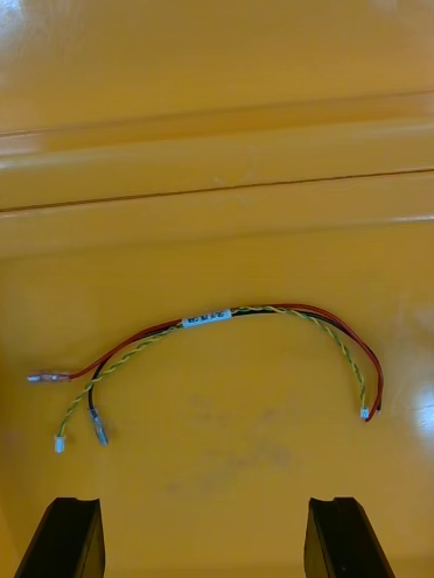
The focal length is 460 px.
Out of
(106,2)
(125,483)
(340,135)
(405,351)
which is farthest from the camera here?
(125,483)

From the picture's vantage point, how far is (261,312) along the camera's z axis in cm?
21.8

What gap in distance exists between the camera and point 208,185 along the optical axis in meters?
0.134

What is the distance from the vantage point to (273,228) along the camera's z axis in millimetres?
139

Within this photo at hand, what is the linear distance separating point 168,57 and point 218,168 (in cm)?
7.5

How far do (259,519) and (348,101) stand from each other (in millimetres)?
229

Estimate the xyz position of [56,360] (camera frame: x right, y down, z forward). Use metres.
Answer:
(-0.081, 0.036, 0.229)

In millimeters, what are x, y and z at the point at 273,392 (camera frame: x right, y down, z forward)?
(29, 53, 236)

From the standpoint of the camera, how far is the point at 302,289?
0.215 metres

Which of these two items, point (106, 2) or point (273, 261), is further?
point (273, 261)

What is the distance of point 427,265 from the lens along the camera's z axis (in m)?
0.211

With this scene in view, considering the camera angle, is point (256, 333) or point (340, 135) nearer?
point (340, 135)

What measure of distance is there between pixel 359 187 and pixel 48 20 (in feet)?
0.443

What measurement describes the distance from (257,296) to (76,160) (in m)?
0.111

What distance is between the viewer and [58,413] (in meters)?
0.241

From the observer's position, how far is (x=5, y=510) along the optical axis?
269mm

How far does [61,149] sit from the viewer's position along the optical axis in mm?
135

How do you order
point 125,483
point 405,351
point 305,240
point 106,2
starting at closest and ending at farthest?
point 106,2
point 305,240
point 405,351
point 125,483

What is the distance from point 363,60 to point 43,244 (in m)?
0.139

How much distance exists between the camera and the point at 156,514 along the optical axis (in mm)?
269

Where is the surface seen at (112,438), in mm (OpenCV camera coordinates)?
(-57, 81, 248)

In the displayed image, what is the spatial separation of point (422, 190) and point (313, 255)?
78 millimetres

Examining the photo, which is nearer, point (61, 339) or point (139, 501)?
point (61, 339)
